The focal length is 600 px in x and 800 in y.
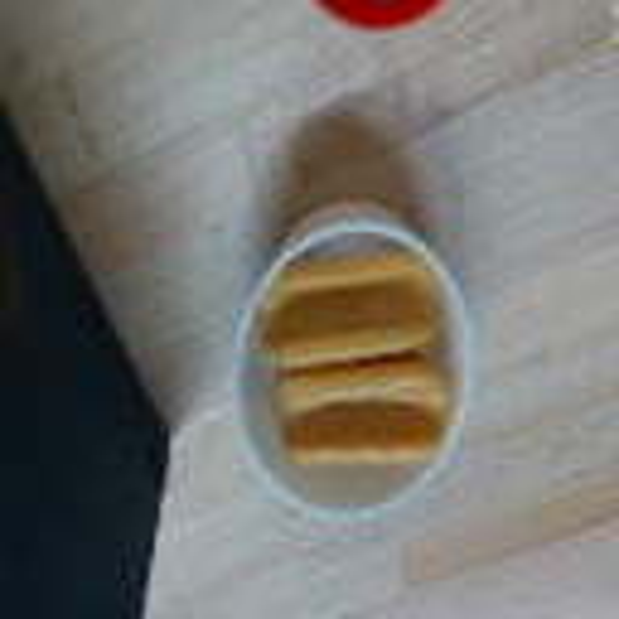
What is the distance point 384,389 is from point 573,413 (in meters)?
0.12

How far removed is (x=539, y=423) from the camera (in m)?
0.33

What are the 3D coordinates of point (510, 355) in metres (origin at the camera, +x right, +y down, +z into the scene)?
(0.104, 0.018, 0.312)

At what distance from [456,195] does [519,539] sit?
166 millimetres

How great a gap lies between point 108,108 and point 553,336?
231mm

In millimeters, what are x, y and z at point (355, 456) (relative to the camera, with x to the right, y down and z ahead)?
(20, 51, 271)

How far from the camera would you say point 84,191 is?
0.28 metres

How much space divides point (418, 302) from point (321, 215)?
0.05m

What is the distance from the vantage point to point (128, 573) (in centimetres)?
24.9

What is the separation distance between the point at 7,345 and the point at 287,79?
138 mm

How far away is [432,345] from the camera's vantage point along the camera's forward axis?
0.28 m

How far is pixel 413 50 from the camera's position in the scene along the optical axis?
0.26 metres

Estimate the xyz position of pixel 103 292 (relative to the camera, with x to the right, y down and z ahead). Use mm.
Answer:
(-101, -6, 293)

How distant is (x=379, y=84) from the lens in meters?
0.26

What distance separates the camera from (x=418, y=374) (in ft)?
0.87

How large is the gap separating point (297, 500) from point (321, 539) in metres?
0.08

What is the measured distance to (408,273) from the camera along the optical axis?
266 millimetres

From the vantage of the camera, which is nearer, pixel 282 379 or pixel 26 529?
pixel 26 529

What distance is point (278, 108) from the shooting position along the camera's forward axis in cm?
26.6
